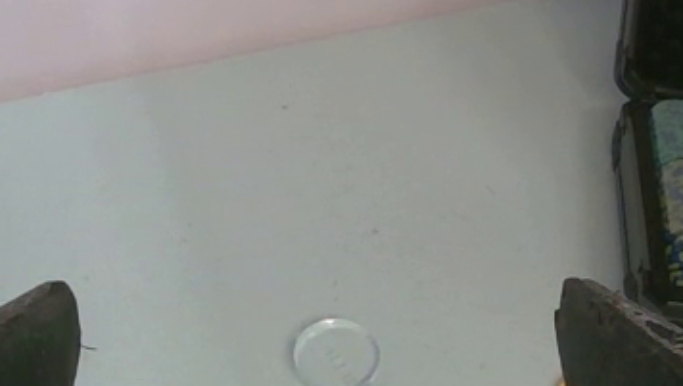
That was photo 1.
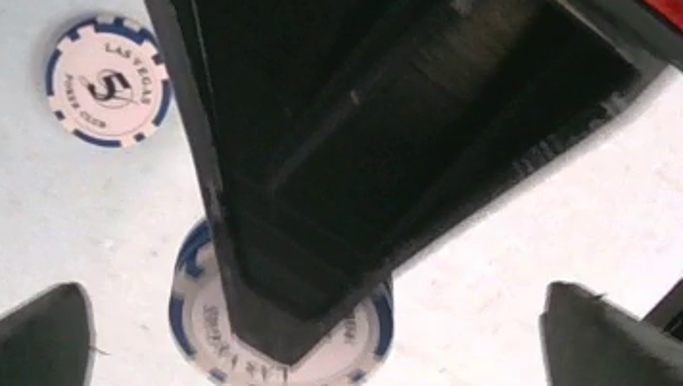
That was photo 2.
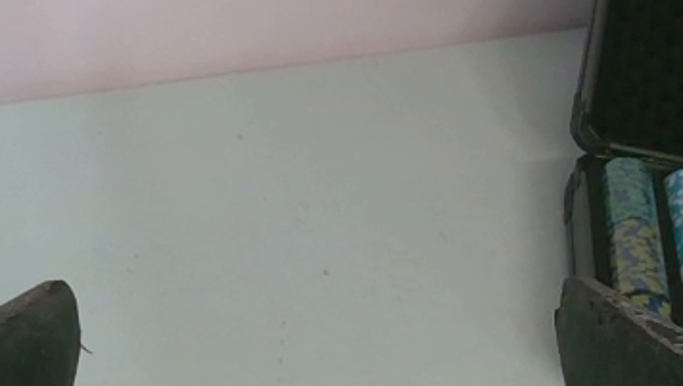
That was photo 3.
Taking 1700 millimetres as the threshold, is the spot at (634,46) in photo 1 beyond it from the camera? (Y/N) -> N
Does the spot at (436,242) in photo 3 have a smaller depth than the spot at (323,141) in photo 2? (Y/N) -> N
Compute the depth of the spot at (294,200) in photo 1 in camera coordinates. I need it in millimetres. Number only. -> 650
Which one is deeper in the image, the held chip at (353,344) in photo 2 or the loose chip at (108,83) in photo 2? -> loose chip
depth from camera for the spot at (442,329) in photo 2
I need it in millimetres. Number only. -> 302
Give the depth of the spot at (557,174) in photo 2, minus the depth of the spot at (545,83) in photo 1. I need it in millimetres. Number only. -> -479
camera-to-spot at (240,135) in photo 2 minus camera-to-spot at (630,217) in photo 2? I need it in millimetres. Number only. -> -172
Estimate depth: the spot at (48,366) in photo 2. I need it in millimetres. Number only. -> 122
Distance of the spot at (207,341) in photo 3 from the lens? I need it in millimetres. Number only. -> 566
